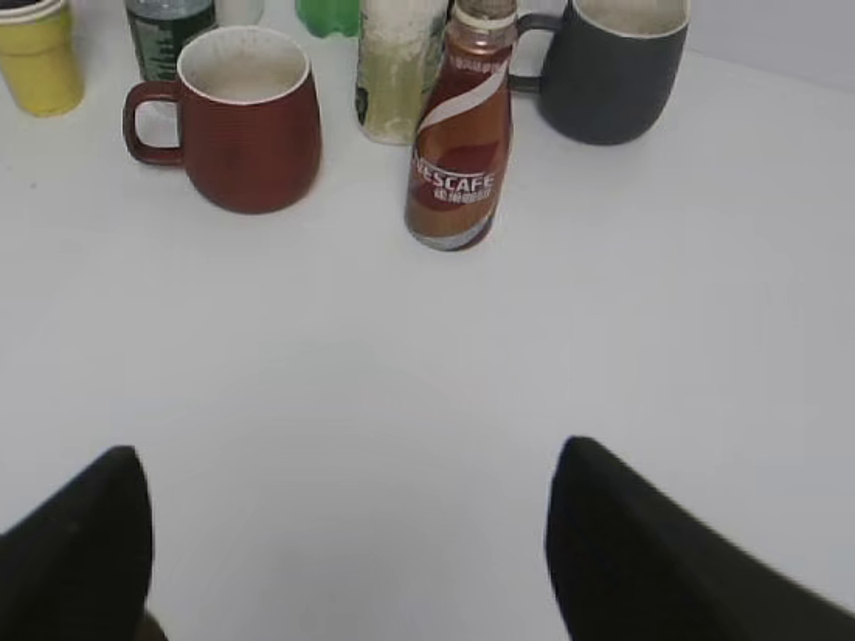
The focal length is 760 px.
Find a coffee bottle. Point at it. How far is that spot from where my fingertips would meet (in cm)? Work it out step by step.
Where the fingertips would meet: at (354, 504), depth ≈ 12.1 cm
Coffee bottle: at (463, 148), depth ≈ 41.9 cm
Ahead = object depth - fingertip depth = 41.9 - 12.1 = 29.8 cm
Right of the fingertips ≈ 5.7 cm
Down from the fingertips ≈ -13.3 cm
Distance = √(ahead² + right² + down²) = √(29.8² + 5.7² + (-13.3)²) = 33.1 cm
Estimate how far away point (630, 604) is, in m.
0.093
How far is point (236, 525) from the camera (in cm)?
36.9
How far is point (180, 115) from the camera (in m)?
0.442
